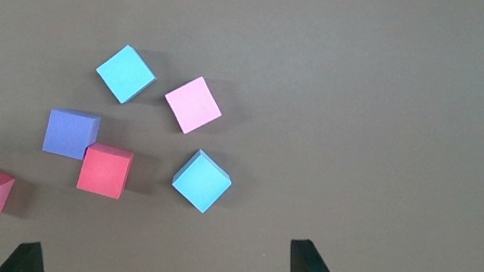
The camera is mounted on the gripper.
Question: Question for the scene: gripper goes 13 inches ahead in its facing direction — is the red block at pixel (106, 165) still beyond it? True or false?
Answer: true

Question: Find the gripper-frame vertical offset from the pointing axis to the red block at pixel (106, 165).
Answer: 3.4 inches down

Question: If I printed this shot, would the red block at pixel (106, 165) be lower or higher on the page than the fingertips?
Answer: higher

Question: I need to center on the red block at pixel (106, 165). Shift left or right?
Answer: left

